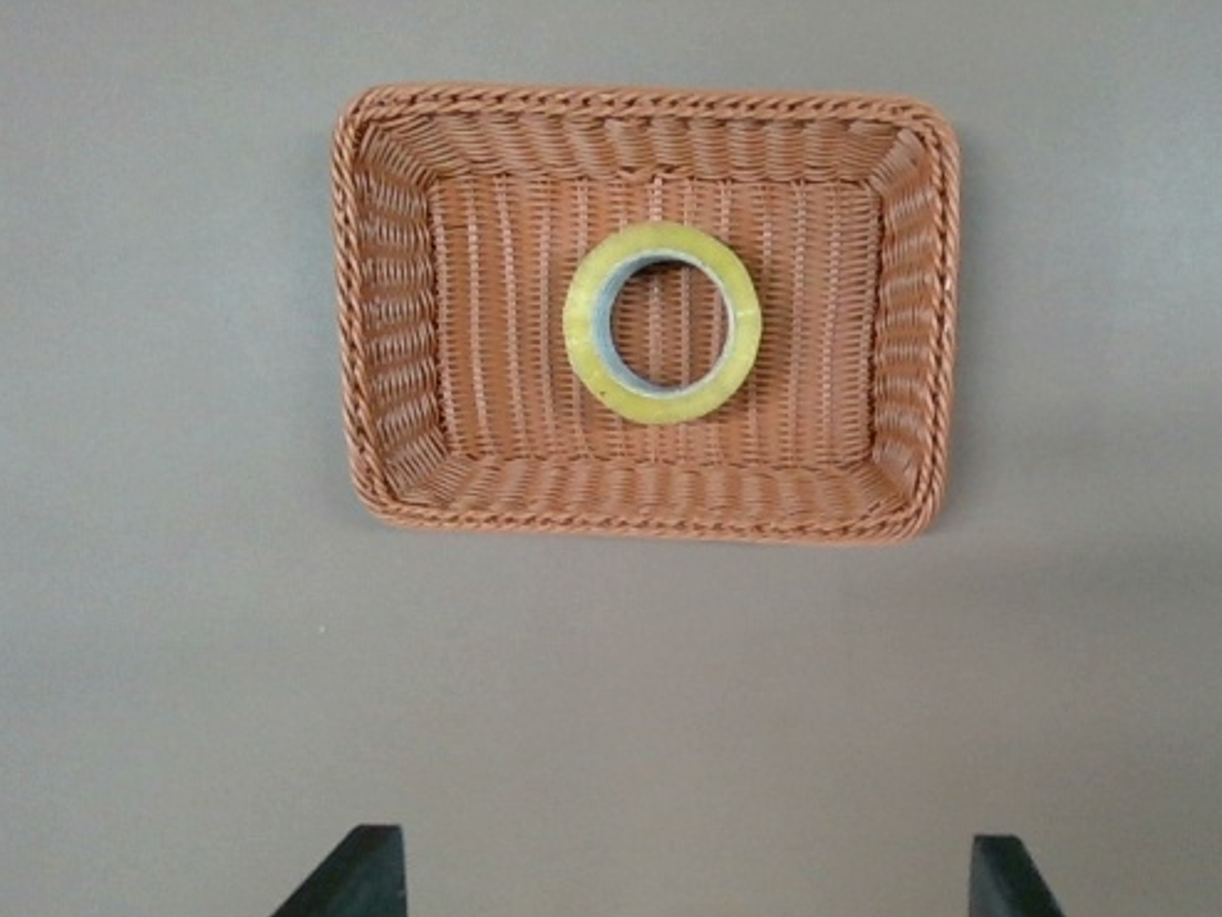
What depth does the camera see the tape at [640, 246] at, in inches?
~21.1in.
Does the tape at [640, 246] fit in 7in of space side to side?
Yes.
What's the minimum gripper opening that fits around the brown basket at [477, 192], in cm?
~24.4cm.
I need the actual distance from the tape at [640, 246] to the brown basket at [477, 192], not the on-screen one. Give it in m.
~0.123m.
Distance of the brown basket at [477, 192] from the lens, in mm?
~581mm.
